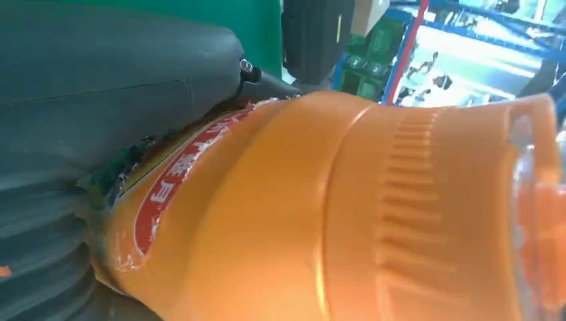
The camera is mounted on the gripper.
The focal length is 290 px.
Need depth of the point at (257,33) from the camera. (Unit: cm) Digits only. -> 61.7
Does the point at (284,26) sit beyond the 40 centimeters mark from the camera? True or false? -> True.
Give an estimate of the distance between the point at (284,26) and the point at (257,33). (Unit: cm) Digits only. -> 9.4
